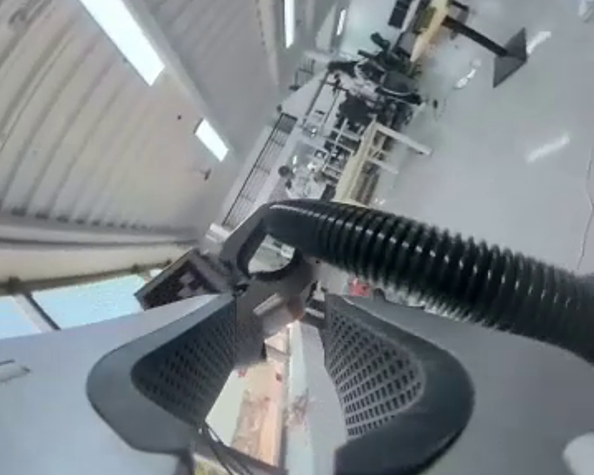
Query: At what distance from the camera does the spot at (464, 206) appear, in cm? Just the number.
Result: 162
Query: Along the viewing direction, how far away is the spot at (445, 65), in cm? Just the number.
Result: 264
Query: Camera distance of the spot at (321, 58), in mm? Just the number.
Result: 4114
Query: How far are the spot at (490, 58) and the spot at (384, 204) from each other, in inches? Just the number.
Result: 88
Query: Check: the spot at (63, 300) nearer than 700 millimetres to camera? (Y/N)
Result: N
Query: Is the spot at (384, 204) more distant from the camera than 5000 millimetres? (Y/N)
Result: N
